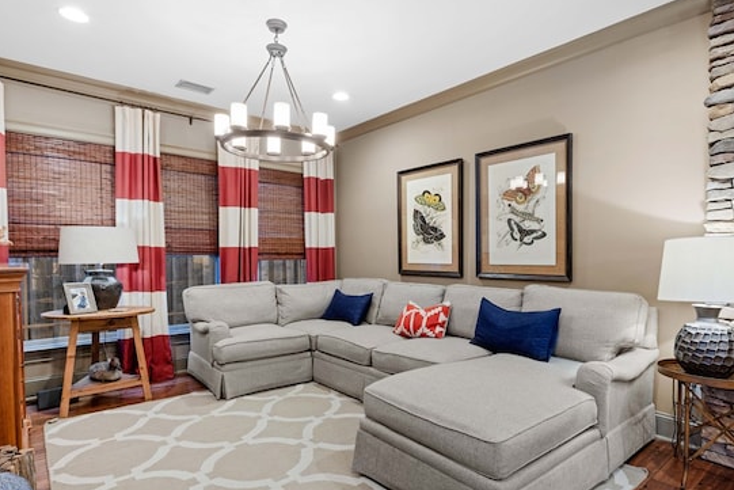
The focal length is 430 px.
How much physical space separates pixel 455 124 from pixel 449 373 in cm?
261

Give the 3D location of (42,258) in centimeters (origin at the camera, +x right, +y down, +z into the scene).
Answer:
(-283, 12, 391)

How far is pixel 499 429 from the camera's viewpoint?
1.72 meters

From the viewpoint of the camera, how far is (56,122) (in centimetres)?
391

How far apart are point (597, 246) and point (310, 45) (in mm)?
2571

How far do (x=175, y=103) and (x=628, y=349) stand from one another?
454 cm

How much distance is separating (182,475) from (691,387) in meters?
2.87

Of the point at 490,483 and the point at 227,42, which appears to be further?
the point at 227,42

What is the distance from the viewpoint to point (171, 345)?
4466 millimetres

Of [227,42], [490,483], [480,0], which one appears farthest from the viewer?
[227,42]

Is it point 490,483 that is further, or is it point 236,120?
point 236,120

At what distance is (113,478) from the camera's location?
7.72 ft

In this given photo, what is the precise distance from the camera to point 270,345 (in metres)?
3.73

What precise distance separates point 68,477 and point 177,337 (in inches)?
85.4

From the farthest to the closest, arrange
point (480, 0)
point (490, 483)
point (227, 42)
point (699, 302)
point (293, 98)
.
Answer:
point (293, 98), point (227, 42), point (480, 0), point (699, 302), point (490, 483)

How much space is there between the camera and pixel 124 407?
3.46 m

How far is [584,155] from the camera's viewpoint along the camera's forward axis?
314 centimetres

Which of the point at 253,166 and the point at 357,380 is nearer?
the point at 357,380

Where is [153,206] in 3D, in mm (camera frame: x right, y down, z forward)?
(-2030, -358, 4232)

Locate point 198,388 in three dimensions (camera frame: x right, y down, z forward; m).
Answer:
(-1.51, 1.30, 3.91)

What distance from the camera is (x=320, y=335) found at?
3.89 m

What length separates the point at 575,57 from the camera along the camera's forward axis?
10.4 ft

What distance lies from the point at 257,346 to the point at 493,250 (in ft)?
7.23
